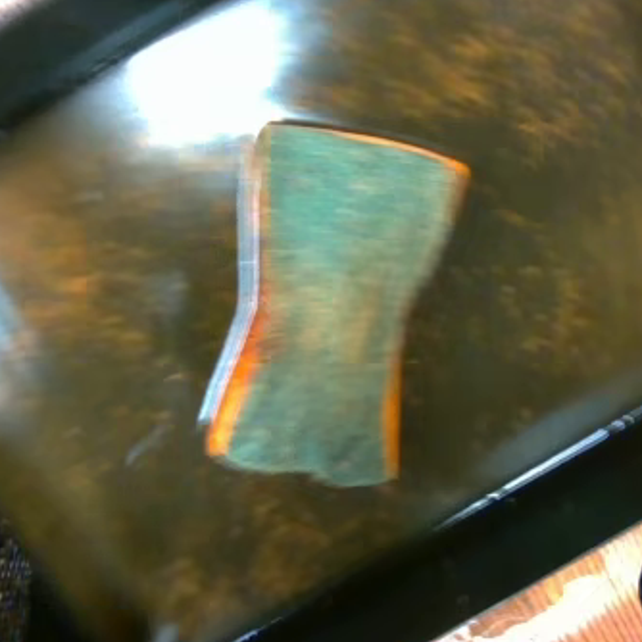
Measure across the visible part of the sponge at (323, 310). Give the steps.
Real size: about 10.6 cm
Edge pixels: (285, 472), (365, 136)
Size in pixels = sqrt((365 - 285)^2 + (472 - 136)^2) = 345 px
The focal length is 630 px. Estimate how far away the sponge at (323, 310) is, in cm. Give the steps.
Distance = focal length * real size / size in pixels = 630 * 10.6 / 345 = 19.4 cm
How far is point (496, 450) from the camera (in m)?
0.206
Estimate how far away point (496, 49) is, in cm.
18.0
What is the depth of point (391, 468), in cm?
20.4
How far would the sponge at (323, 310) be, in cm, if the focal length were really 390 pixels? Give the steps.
Distance = focal length * real size / size in pixels = 390 * 10.6 / 345 = 12.0 cm
